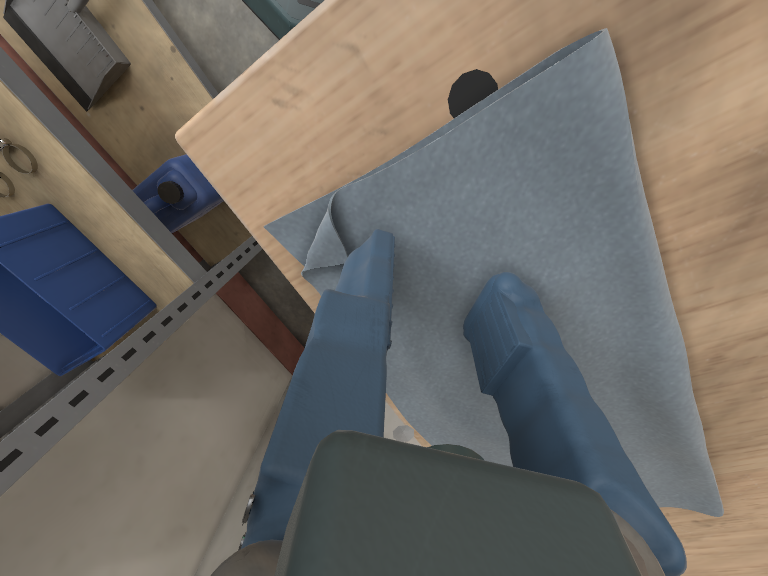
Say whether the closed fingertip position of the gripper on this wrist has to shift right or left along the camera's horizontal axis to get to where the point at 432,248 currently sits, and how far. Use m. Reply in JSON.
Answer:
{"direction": "right", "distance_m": 0.022}

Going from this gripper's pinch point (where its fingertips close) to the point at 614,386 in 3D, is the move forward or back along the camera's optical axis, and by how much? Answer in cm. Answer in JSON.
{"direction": "forward", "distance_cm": 3.5}

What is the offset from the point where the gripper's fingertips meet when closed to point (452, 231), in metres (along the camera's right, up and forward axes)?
(0.030, 0.015, 0.000)

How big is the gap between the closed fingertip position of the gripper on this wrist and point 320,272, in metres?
0.038

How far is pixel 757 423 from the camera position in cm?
18.9

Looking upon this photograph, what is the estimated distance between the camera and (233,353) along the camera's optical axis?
3.614 ft

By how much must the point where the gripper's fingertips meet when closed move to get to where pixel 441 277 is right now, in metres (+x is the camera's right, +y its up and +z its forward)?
(0.028, -0.005, 0.013)

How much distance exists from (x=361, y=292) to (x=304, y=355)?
35 mm

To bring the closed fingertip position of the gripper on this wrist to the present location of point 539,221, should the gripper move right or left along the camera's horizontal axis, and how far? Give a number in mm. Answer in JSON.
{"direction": "right", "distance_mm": 67}

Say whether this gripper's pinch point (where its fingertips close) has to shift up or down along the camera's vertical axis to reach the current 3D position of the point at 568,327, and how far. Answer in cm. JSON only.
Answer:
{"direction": "down", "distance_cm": 3.1}

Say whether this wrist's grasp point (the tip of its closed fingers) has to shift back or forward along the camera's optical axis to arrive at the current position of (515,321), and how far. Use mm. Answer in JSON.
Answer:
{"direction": "back", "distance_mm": 32}

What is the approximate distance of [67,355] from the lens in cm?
59.5

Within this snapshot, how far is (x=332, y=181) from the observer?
0.148 m

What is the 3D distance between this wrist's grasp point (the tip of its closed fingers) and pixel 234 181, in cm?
8.1

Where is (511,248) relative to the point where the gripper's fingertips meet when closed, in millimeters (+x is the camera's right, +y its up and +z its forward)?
(58, 8, 1)

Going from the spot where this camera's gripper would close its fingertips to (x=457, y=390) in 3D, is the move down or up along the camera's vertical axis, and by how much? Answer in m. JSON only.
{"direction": "down", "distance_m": 0.074}

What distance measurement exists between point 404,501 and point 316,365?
1.81 inches

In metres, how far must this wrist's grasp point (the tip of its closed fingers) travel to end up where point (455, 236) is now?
0.035

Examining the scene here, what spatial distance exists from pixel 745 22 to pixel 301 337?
1.398 m

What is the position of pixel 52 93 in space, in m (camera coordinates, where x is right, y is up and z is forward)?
(-0.916, 0.538, 0.909)
